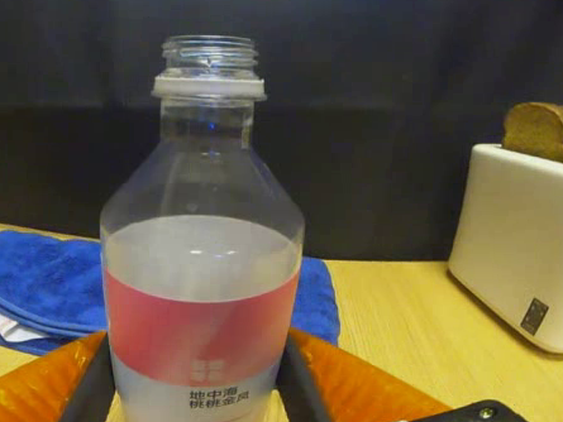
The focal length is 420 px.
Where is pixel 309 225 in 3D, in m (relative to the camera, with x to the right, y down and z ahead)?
(0.031, 0.018, 0.448)

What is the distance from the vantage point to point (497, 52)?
1.265ft

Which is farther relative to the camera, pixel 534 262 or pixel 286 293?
pixel 534 262

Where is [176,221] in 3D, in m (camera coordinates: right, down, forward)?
(-0.023, 0.003, 0.089)

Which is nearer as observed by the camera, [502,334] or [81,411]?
[81,411]

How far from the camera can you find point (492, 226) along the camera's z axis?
0.351m

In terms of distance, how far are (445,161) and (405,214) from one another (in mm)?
80

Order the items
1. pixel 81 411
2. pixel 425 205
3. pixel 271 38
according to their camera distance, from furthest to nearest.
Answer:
pixel 425 205 > pixel 271 38 > pixel 81 411

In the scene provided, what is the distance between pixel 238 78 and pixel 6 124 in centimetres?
44.3

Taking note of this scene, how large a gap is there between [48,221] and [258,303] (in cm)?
44.4

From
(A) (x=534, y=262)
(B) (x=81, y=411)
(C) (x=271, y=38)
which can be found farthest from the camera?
(C) (x=271, y=38)

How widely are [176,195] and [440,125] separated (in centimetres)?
38.9

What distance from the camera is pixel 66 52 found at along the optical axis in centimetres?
36.7

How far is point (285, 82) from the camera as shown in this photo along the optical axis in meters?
0.389

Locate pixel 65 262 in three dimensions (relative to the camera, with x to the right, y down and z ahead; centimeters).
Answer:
(-16.9, 5.1, 29.1)

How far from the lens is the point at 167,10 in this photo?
1.174ft

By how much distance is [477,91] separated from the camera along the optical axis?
400 millimetres

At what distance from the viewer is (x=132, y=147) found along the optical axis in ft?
1.332

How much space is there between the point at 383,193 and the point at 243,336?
36.4 centimetres

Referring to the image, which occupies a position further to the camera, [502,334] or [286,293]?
[502,334]

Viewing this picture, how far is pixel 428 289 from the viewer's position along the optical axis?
0.402 meters

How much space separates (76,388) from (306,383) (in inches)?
2.50

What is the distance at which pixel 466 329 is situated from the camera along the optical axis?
1.060 feet
